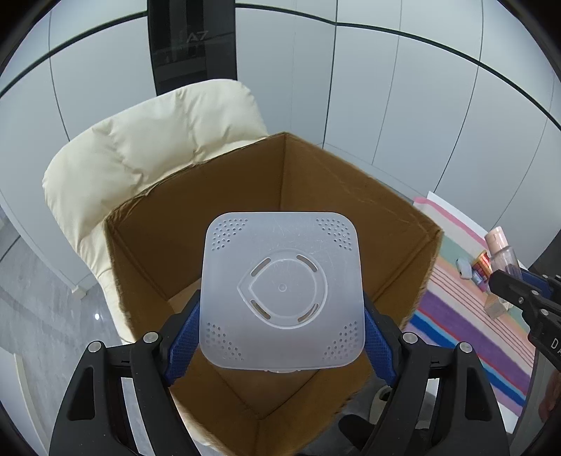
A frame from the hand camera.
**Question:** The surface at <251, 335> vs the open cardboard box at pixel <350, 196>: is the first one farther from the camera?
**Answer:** Nope

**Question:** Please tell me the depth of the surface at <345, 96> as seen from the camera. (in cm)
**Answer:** From the lens, the surface at <345, 96> is about 116.7 centimeters away.

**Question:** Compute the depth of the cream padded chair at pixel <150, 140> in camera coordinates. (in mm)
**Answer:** The cream padded chair at pixel <150, 140> has a depth from the camera of 340 millimeters.

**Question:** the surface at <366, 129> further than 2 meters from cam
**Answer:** Nope

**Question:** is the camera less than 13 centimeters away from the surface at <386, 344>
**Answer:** Yep

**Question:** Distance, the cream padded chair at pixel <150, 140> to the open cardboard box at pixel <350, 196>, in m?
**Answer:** The segment joining the cream padded chair at pixel <150, 140> and the open cardboard box at pixel <350, 196> has a length of 0.383 meters.

